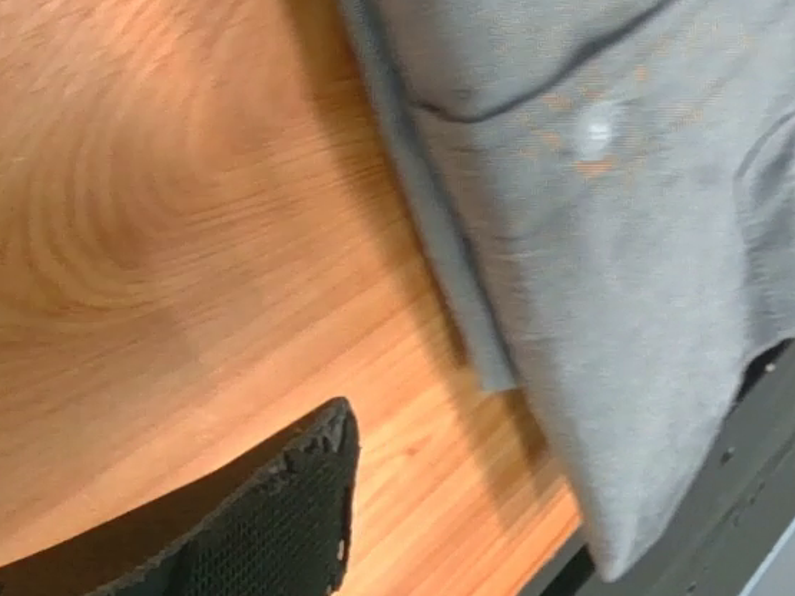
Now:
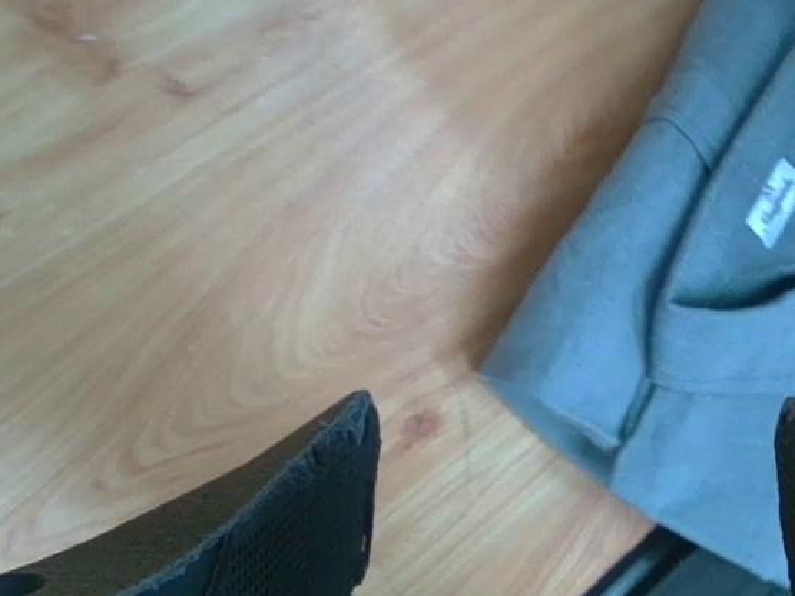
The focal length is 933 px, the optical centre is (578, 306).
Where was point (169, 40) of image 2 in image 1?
out of view
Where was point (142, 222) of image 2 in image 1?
out of view
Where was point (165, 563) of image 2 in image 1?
on the gripper
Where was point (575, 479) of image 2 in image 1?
out of view
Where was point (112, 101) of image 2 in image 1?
out of view
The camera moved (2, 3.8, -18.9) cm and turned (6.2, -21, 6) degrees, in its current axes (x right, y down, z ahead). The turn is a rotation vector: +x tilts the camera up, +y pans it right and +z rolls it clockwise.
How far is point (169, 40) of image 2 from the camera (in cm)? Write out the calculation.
In image 1: out of view, so can't triangulate
Depth ≈ 27.2 cm
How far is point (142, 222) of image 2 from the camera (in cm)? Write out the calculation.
In image 1: out of view, so can't triangulate
Depth ≈ 27.8 cm
